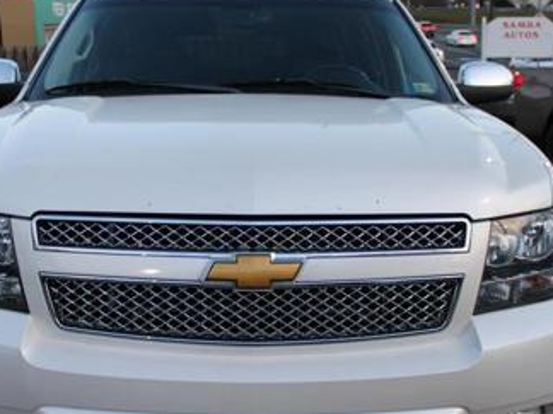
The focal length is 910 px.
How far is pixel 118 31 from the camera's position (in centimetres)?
405

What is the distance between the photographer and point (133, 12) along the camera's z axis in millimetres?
4127

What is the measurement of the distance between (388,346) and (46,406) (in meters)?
0.94

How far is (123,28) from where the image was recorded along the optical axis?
4.06m

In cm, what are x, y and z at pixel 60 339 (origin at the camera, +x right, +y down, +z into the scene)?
(-59, 36, 245)

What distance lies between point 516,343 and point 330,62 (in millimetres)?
1789

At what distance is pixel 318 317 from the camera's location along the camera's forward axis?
2466 mm

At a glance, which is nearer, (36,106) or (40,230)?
(40,230)

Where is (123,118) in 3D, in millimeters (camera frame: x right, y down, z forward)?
(-521, -302, 3088)

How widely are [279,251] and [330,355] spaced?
0.32 meters

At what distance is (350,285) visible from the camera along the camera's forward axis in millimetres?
2452

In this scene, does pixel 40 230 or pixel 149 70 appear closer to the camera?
pixel 40 230

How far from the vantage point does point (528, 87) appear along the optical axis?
12.1 meters

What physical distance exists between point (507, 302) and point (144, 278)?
3.42 feet

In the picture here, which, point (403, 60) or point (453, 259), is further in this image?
point (403, 60)

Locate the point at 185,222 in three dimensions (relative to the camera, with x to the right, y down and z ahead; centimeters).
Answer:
(-24, 4, 240)

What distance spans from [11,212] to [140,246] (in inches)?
15.3

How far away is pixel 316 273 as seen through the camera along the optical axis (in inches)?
95.3

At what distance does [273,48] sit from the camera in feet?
13.0

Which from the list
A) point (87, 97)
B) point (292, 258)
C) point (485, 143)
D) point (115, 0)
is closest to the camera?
point (292, 258)

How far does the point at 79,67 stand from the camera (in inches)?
154

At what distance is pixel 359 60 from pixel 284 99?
670mm

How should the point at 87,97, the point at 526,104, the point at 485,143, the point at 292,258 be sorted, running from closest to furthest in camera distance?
the point at 292,258
the point at 485,143
the point at 87,97
the point at 526,104
